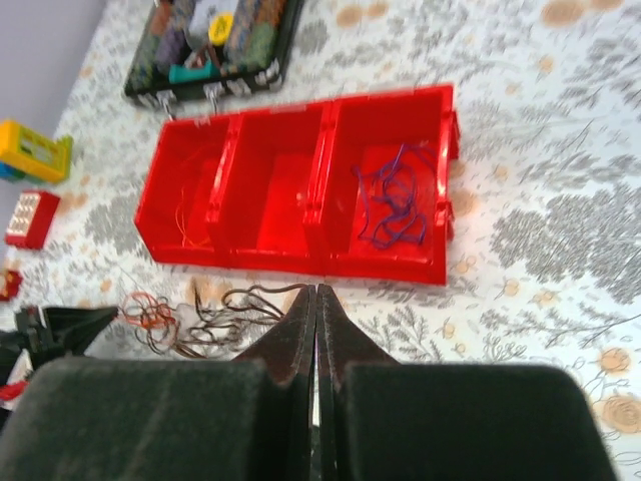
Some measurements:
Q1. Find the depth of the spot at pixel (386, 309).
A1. Depth: 39.7 cm.

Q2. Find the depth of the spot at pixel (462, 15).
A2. Depth: 46.9 cm.

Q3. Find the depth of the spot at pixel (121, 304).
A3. Depth: 54.9 cm.

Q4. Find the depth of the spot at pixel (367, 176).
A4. Depth: 44.9 cm.

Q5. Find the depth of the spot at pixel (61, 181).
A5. Depth: 70.4 cm.

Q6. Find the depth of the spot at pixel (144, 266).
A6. Depth: 55.3 cm.

